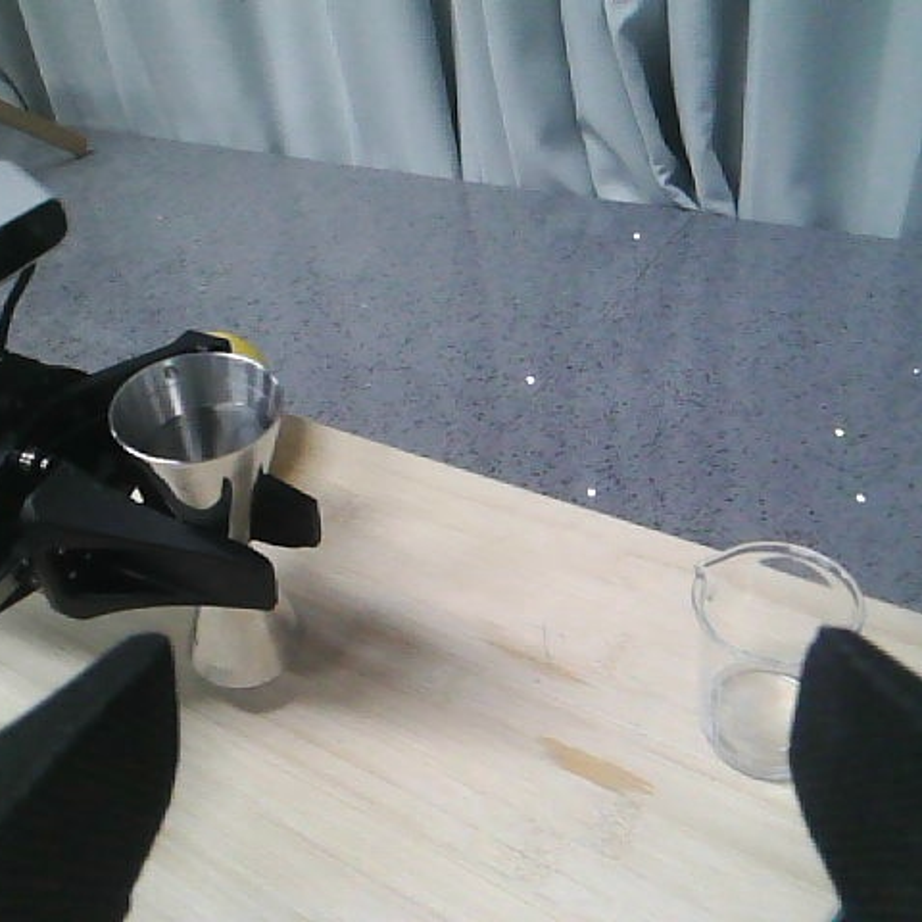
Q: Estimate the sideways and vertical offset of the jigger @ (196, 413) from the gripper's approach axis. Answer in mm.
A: You'd move 90 millimeters left and 21 millimeters down.
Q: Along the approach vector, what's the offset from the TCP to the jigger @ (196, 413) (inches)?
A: Approximately 6.8 inches.
